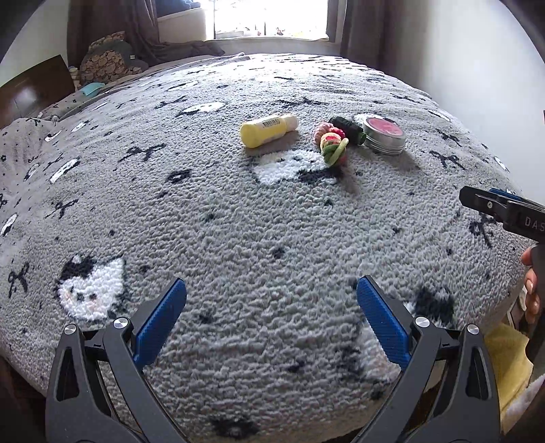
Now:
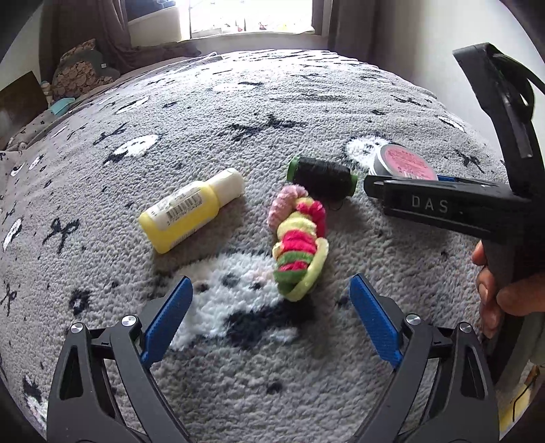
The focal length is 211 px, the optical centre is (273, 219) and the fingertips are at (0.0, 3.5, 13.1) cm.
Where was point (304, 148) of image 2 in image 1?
[328, 115]
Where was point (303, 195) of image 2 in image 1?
[332, 126]
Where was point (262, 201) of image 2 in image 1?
[308, 132]
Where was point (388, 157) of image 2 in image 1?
[373, 122]
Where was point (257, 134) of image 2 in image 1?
[297, 106]
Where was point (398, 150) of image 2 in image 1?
[383, 121]
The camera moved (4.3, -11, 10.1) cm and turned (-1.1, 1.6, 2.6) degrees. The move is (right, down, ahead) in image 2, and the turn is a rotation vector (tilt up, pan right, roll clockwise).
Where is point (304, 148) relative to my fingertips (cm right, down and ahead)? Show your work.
Match in image 1: (328, 115)
Lens distortion: too large to triangulate
Depth by eye: about 20.9 cm
Right of the camera: about 3.2 cm
Down from the camera: about -7.3 cm
From the fingertips = (right, down, depth) - fingertips = (3.2, -7.3, 20.9) - (0.0, 3.5, 13.1) = (3.2, -10.8, 7.8) cm
Between the fingers? no
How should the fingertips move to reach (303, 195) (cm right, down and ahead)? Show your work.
Match in image 1: (332, 126)
Lens distortion: too large to triangulate
Depth by eye: about 14.3 cm
Right of the camera = (x - centre x) * depth / focal length = (303 - 273) * 14.3 / 211 = 2.0 cm
Down from the camera = (y - centre y) * depth / focal length = (195 - 219) * 14.3 / 211 = -1.6 cm
From the fingertips = (right, down, depth) - fingertips = (2.0, -1.6, 14.3) - (0.0, 3.5, 13.1) = (2.0, -5.1, 1.2) cm
Between the fingers? no
